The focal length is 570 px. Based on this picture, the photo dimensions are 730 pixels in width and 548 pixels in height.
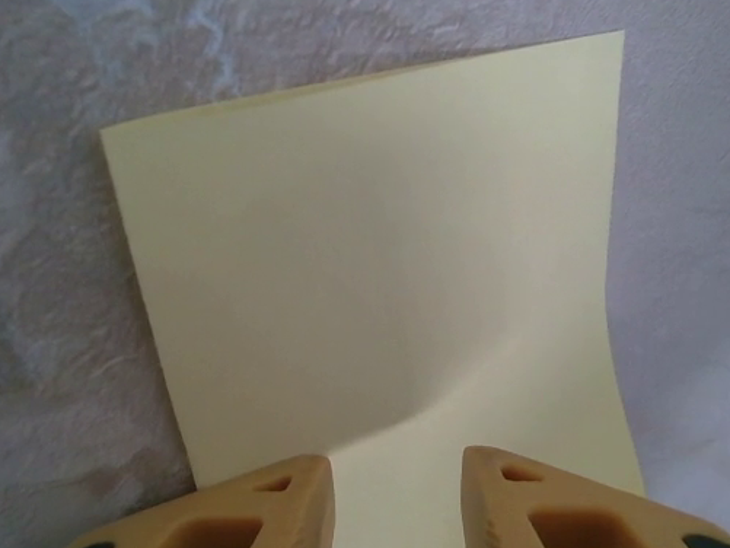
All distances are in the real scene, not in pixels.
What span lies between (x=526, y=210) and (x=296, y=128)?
5.1cm

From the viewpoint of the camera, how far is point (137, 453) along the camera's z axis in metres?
0.073

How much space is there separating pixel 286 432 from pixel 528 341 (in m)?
0.058

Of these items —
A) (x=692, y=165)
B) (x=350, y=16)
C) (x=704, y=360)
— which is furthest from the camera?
(x=704, y=360)

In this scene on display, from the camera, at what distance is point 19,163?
0.056m

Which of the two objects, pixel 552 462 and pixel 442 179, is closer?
pixel 442 179

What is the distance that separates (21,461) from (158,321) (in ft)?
0.069

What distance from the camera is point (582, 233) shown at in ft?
0.391

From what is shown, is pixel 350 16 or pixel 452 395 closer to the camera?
pixel 350 16

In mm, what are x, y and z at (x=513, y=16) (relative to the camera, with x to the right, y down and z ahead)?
(24, -41, 89)

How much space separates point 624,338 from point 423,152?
0.090 m

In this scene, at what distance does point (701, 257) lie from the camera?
0.159 m

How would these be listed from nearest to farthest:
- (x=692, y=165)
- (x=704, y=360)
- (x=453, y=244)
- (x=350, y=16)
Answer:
(x=350, y=16)
(x=453, y=244)
(x=692, y=165)
(x=704, y=360)

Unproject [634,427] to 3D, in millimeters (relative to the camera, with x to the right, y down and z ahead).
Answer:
(80, 46, 165)

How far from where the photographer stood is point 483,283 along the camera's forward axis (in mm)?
104

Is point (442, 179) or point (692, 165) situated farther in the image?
point (692, 165)

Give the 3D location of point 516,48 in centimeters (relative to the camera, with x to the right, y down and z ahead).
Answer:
(2.5, -3.7, 9.2)

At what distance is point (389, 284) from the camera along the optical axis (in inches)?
3.57

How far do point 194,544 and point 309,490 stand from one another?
0.052 feet

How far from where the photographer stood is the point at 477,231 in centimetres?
9.9

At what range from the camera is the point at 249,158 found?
70mm

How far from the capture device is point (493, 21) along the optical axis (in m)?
0.087

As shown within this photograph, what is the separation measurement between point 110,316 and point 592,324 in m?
0.107
